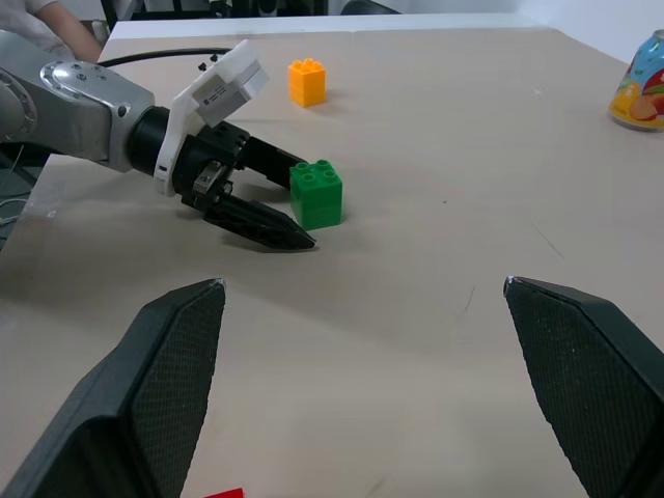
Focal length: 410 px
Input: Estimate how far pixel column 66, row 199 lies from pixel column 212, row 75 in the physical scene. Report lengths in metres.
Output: 0.177
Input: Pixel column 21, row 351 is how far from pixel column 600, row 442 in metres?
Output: 0.264
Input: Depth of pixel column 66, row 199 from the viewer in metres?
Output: 0.325
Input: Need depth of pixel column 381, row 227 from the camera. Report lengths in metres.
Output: 0.304
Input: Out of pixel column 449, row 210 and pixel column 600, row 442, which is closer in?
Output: pixel column 600, row 442
